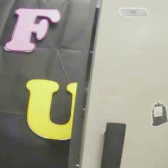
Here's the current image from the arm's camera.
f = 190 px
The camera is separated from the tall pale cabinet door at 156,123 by 0.365 metres.
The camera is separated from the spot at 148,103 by 0.371 metres.
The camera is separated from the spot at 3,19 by 1.021 metres.
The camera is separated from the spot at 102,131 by 0.356 metres.
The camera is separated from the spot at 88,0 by 1.138 metres.
